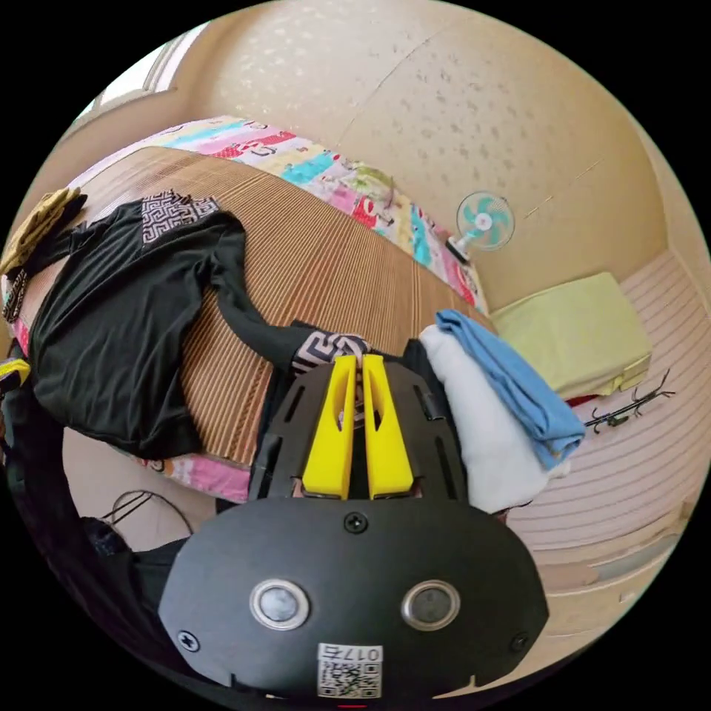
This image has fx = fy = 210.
farther from camera (the small fan vs the spot at (427, 306)): The small fan
ribbed woven mat pixel: (325, 266)
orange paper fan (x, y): Orange paper fan not found
camera-to-spot at (241, 427) distance: 12.6 in
